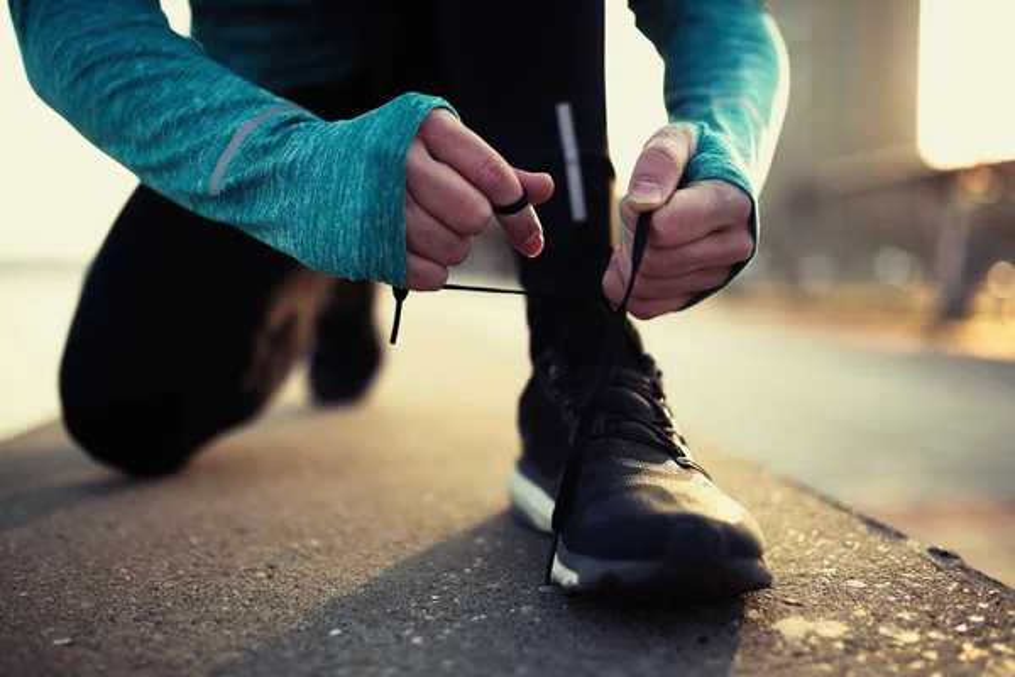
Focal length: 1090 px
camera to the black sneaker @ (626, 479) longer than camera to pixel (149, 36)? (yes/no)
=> No.
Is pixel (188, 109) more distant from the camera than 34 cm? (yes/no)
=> Yes.
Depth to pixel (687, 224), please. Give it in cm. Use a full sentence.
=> Pixel (687, 224) sits 55.9 cm from the camera.
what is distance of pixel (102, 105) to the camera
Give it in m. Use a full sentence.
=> Seen from the camera, pixel (102, 105) lies at a depth of 0.648 m.
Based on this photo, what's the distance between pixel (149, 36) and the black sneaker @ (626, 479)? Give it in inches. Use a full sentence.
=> The distance from pixel (149, 36) to the black sneaker @ (626, 479) is 15.3 in.
